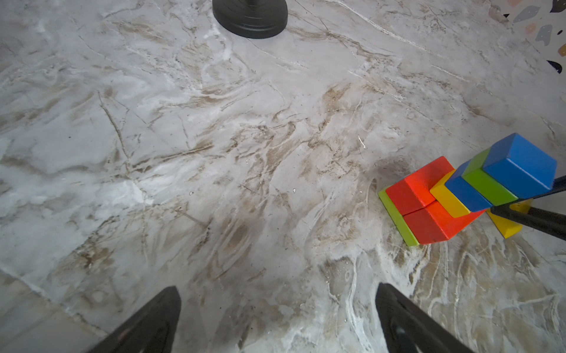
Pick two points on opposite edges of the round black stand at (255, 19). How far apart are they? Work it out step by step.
Real span ≈ 10.4 cm
Endpoints: (216, 19), (287, 19)
Span in the image = 287 - 216 = 71 px
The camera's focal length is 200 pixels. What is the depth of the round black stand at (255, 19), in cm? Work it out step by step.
Depth = focal length · real span / span in the image = 200 · 10.4 / 71 = 29.3 cm
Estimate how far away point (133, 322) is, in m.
0.072
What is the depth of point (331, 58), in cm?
30.2
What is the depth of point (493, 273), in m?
0.213
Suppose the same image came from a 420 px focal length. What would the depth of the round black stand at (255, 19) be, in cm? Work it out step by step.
Depth = focal length · real span / span in the image = 420 · 10.4 / 71 = 61.5 cm
